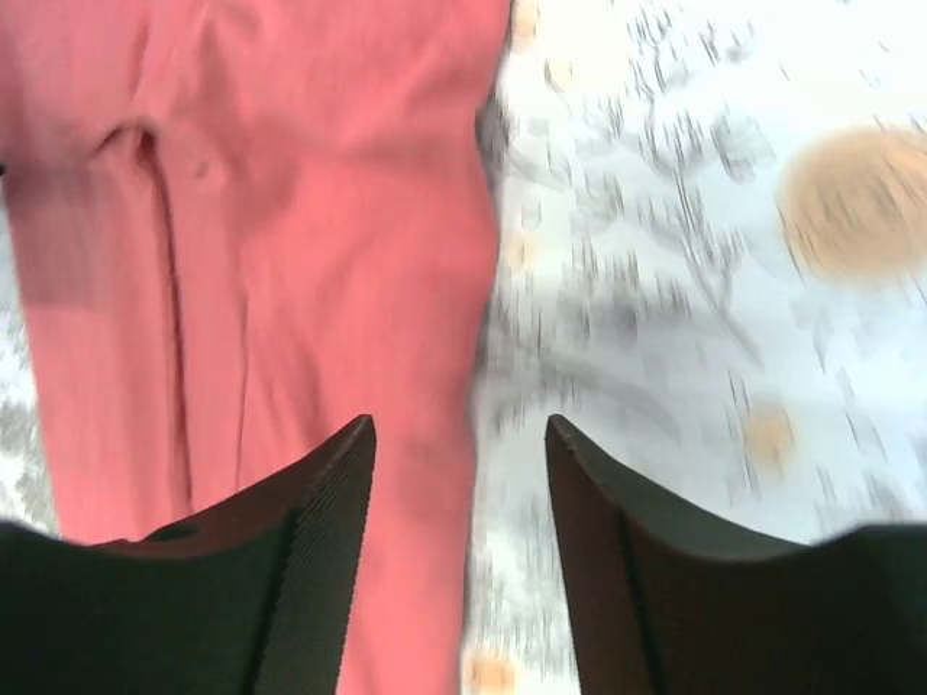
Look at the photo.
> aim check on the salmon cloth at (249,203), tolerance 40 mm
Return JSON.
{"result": false}
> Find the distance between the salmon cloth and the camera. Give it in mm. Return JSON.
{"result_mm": 220}
